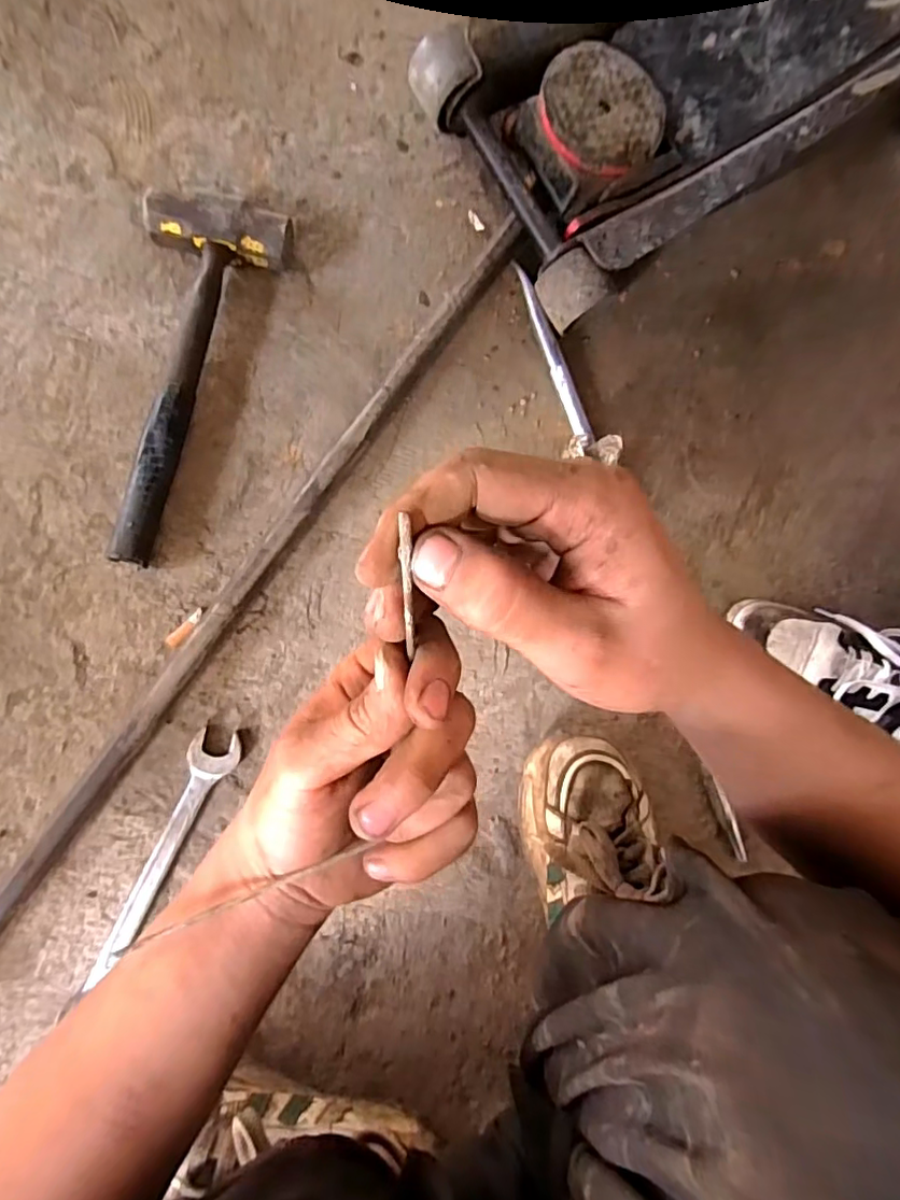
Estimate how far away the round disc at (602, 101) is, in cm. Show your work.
Edge pixels: (602, 41), (602, 178)
True span: about 11.4 cm
Apparent span = 178 - 41 = 137 px
Focal length: about 600 px
Depth = focal length * true span / apparent span = 600 * 11.4 / 137 = 49.9 cm
